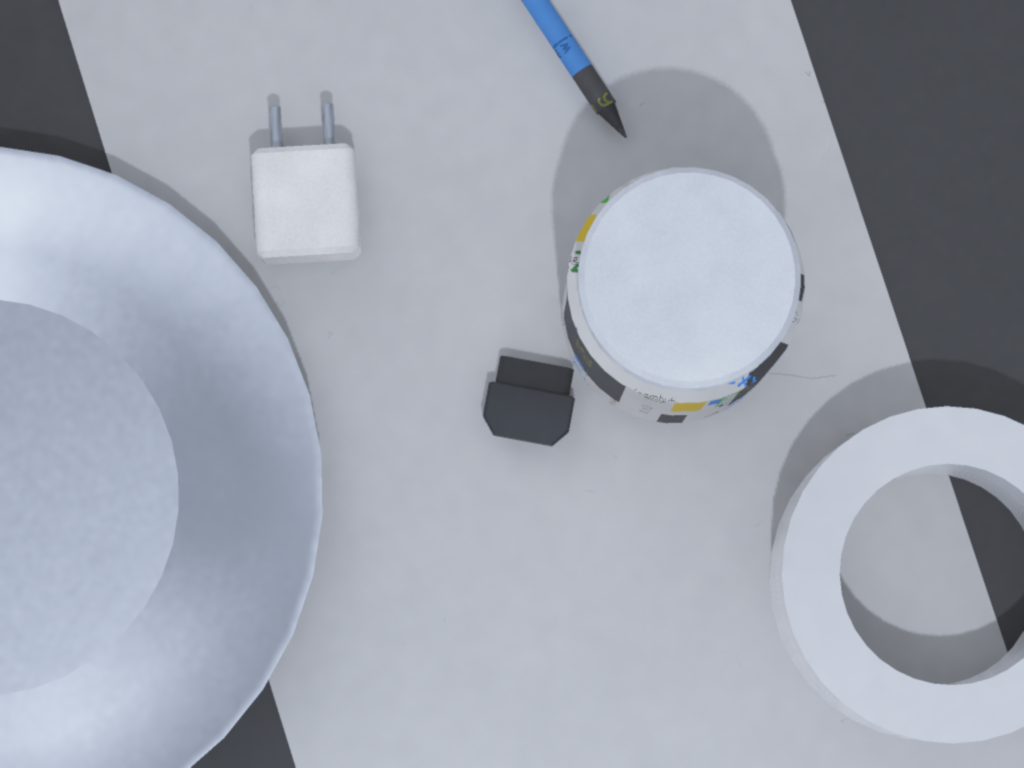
Please report the distance between the lens and the spot at pixel [1016, 462]. In centimeters, please. Round it. -> 108 cm
Please report the distance between the lens and the spot at pixel [489, 439]. In centimeters, please. Round it. -> 112 cm
Please report the distance between the lens and the plug at [305, 197]. In centimeters, please. Round it. -> 111 cm
Please report the distance between the lens and the jar at [681, 294]. In centimeters, please. Round it. -> 102 cm
Please report the distance between the lens and the spot at pixel [996, 409]. In centimeters, please. Round it. -> 113 cm
Please report the distance between the lens and the spot at pixel [0, 273]. In centimeters, please. Round it. -> 112 cm
What's the z-distance of the spot at pixel [31, 561] from the camera? In centimeters, please. Round it. -> 111 cm
Camera-to-spot at pixel [906, 262] range? In centimeters, please. Round it. -> 113 cm
